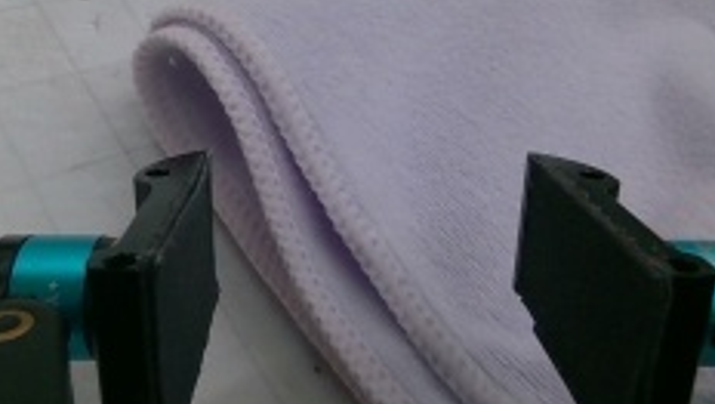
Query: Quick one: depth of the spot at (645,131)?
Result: About 196mm.
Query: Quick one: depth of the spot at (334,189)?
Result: About 101mm.
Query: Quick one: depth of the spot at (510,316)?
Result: About 127mm.
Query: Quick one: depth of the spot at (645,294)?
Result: About 74mm.
